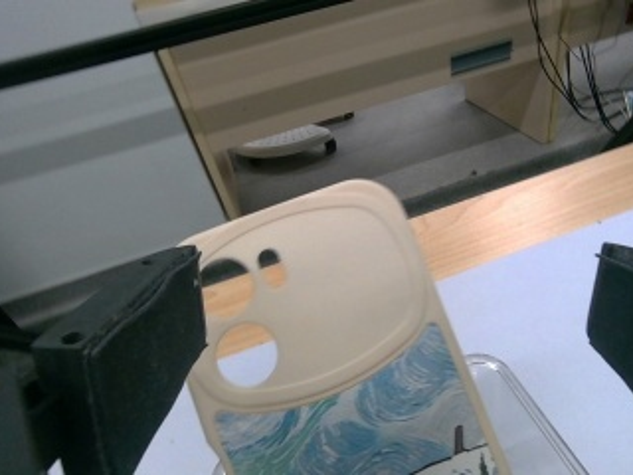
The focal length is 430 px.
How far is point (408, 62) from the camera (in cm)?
130.0
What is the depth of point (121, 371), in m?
0.07
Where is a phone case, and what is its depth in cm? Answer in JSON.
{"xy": [345, 335], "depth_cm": 13.2}
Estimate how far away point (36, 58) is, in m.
0.75
